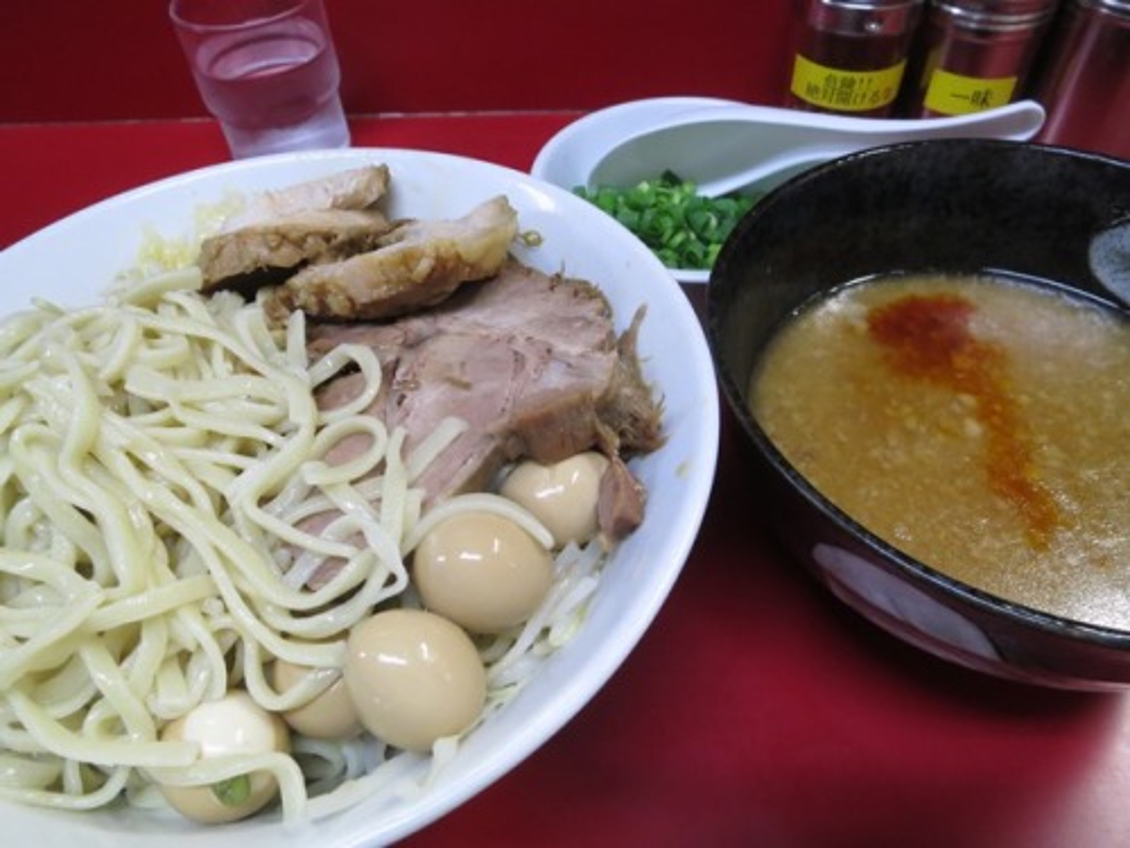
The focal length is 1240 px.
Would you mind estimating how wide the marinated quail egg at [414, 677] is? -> 2.8 cm
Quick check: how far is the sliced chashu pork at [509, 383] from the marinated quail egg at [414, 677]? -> 8.0 cm
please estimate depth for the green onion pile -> 41.6 cm
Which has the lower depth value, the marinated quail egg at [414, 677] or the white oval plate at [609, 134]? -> The marinated quail egg
